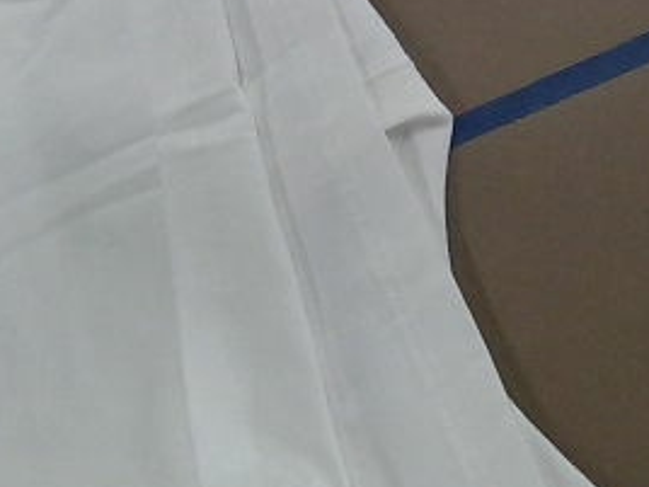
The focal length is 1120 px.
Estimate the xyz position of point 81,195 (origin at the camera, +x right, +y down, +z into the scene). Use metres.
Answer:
(-0.093, -0.019, 0.434)

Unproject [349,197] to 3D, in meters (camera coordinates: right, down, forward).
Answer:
(0.009, -0.016, 0.388)

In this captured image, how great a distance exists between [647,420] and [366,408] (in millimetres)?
91

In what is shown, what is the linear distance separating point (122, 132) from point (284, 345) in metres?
0.108

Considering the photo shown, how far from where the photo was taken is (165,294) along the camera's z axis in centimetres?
41.2

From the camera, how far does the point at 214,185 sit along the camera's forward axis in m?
0.411

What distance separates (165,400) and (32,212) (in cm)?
9.5

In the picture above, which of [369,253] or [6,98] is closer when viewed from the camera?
[369,253]

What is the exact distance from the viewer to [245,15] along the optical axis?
41.6 cm

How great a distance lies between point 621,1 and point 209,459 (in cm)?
21.0

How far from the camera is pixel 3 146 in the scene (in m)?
0.450

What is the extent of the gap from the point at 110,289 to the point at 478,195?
143 millimetres

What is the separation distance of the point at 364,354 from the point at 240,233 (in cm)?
6.4

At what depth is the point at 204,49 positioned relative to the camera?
421 millimetres

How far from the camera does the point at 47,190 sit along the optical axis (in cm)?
44.0

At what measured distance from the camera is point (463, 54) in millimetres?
382

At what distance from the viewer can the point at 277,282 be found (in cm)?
39.5

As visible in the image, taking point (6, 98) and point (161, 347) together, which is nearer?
point (161, 347)

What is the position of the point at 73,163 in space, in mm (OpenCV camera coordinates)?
(-97, -31, 437)

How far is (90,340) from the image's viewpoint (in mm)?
421

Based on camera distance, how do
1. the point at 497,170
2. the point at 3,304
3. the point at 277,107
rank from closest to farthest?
1. the point at 497,170
2. the point at 277,107
3. the point at 3,304

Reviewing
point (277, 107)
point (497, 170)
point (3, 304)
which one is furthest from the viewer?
point (3, 304)

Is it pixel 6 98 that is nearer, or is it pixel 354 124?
pixel 354 124
